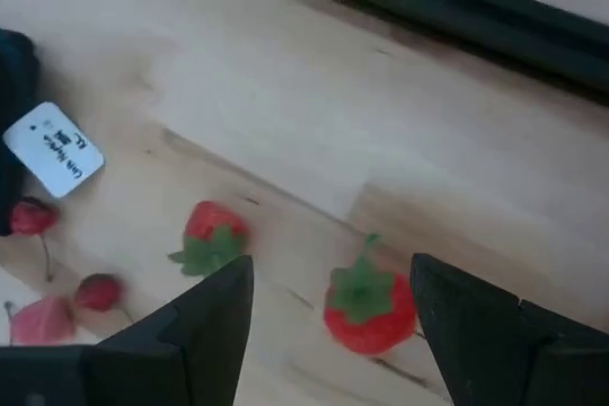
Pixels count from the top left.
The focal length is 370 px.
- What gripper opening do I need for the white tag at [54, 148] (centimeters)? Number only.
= 5.0
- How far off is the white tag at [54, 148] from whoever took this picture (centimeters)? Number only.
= 21.1
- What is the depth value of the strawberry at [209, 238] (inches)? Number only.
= 6.5
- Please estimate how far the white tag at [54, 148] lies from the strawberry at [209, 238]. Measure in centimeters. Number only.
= 12.1
